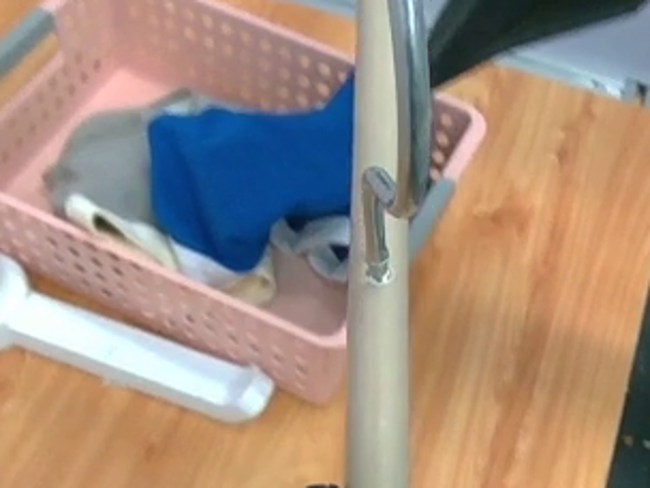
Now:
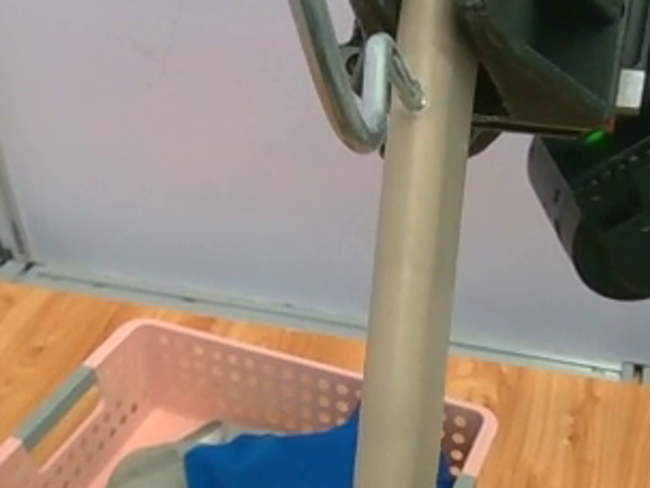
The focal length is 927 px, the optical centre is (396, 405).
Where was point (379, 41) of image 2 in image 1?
moved
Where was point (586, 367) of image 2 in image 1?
[588, 80]
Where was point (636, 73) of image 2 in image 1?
out of view
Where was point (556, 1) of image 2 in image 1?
moved
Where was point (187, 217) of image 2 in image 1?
out of view
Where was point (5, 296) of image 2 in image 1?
out of view
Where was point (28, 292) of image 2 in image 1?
out of view
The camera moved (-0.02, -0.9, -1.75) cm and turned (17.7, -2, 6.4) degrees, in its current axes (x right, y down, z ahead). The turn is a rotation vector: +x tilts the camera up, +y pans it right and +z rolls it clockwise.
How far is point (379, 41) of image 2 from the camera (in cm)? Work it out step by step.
In image 1: it moved, so can't triangulate
Depth ≈ 14.3 cm
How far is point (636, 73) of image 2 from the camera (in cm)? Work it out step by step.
In image 1: out of view, so can't triangulate
Depth ≈ 21.2 cm
